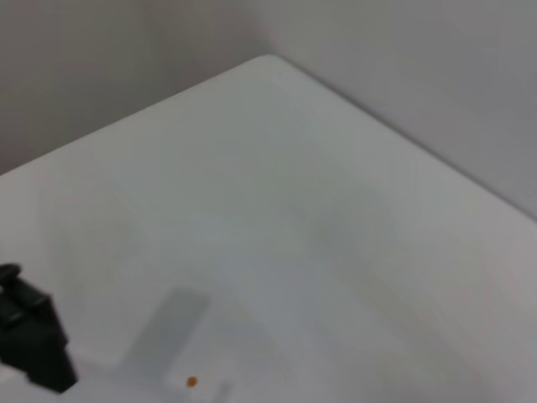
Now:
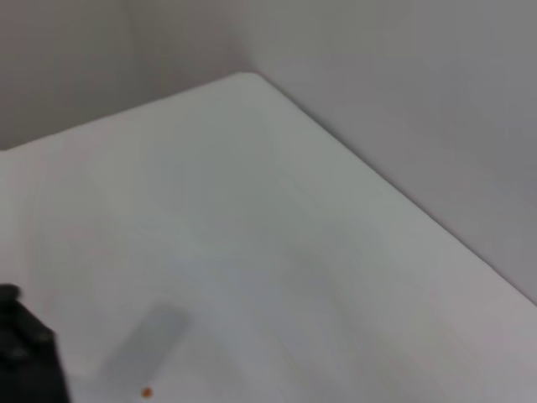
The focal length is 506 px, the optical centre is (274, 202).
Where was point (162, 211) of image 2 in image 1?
[186, 203]
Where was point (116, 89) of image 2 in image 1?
[132, 90]
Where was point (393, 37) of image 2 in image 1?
out of view
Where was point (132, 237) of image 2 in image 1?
[159, 231]
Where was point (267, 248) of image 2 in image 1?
[295, 229]
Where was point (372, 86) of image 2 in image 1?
[387, 48]
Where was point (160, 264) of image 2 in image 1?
[189, 255]
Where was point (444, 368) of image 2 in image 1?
[493, 333]
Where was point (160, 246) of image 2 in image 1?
[187, 238]
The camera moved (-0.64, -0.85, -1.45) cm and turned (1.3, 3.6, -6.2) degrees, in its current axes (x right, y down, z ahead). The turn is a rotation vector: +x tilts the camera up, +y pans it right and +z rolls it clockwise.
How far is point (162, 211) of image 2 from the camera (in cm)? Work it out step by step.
Match in image 1: (186, 203)
Lens distortion: small
Without the rotation = (186, 203) rotated by (-1.3, -3.6, 6.2) degrees = (153, 203)
Shift in x = 153 − 162 = -9 px, too small to triangulate
Depth ≈ 53.9 cm
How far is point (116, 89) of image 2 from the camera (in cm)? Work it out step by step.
Match in image 1: (132, 90)
Lens distortion: small
Without the rotation = (132, 90) rotated by (-1.3, -3.6, 6.2) degrees = (111, 83)
Shift in y = 83 − 89 = -6 px, too small to triangulate
Depth ≈ 109.6 cm
